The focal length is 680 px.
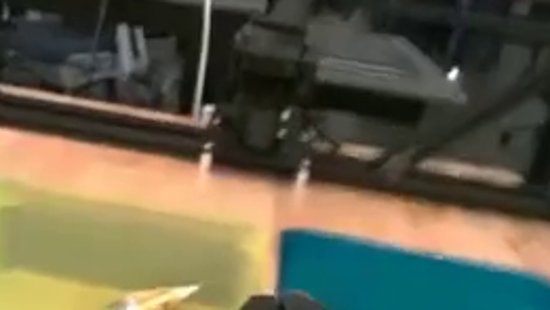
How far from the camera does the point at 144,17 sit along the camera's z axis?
1092mm

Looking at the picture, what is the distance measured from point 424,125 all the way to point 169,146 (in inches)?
19.65

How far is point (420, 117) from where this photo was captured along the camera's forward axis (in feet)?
3.691

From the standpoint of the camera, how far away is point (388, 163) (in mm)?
797

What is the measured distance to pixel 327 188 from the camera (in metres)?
0.764

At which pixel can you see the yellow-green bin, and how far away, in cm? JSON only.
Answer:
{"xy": [47, 306], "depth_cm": 41.8}

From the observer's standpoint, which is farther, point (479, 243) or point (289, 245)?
point (479, 243)

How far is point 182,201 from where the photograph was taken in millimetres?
645

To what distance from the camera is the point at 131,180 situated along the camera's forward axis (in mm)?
671

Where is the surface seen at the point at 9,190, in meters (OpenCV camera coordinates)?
(-0.179, 0.024, 0.441)

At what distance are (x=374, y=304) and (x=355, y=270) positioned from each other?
0.090 feet

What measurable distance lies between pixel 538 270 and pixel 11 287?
479 millimetres

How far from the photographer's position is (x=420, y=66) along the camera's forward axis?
125.8 cm

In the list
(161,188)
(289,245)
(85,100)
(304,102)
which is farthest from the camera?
(85,100)

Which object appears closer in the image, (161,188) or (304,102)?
(161,188)

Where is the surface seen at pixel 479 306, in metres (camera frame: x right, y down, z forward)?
(0.133, 0.101, 0.461)

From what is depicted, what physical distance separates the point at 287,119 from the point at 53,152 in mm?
258

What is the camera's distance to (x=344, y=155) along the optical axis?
838 mm
